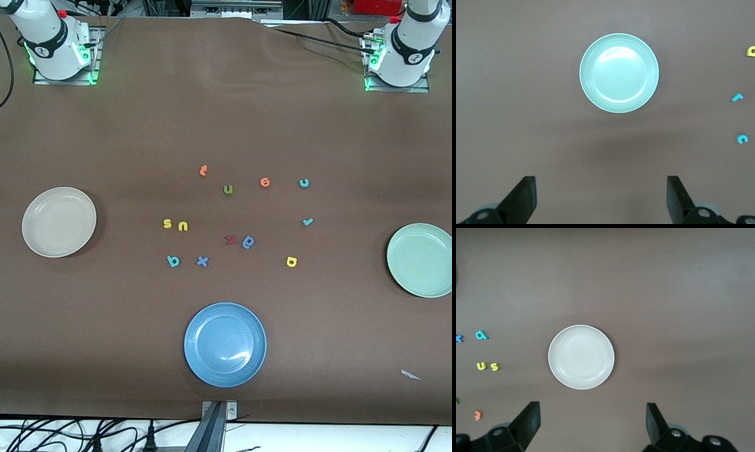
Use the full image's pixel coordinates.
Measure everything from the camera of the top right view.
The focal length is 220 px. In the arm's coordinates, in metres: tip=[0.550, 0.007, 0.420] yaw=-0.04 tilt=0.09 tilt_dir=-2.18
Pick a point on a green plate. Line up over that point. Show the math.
Green plate: pixel (619, 73)
Going straight down, the gripper lands at: (620, 94)
Gap right in the image: about 0.000 m
Gap up in the image: about 0.053 m
Image right, in the arm's axes = (cos(yaw), sin(yaw)) = (cos(-0.04), sin(-0.04)) = (0.999, -0.040)
Image up, in the arm's axes = (-sin(yaw), cos(yaw)) = (0.040, 0.999)
Move = gap right * image right + gap up * image up = 0.000 * (0.999, -0.040) + 0.053 * (0.040, 0.999) = (0.002, 0.053) m
Target = tip + move = (0.550, 0.007) + (0.002, 0.053) = (0.552, 0.060) m
Length of the move = sqrt(0.002^2 + 0.053^2) = 0.053 m
Lined up already (within 0.02 m)? 0.053 >= 0.02, so no
